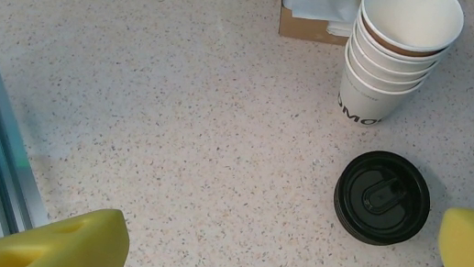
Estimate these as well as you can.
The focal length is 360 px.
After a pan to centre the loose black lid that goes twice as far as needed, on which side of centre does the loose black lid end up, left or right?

left

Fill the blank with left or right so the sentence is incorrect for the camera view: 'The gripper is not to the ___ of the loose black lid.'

left

